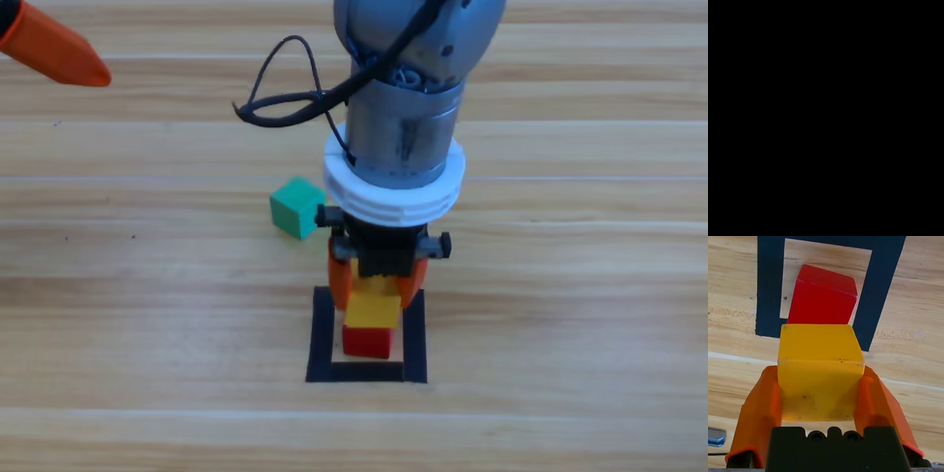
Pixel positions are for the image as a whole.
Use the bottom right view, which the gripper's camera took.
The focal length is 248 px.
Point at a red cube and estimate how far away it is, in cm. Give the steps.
Position in the image: (822, 297)
Edge pixels: (793, 293), (854, 306)
Size in pixels = √((854 - 793)² + (306 - 293)²) = 62 px
Real size ≈ 3.9 cm
Distance from the camera = focal length × real size / size in pixels = 248 × 3.9 / 62 = 15.6 cm
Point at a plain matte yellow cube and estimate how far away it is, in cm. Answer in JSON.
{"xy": [820, 369], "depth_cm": 11.7}
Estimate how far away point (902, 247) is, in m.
0.170
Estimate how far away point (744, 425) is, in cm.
9.9
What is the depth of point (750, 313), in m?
0.211
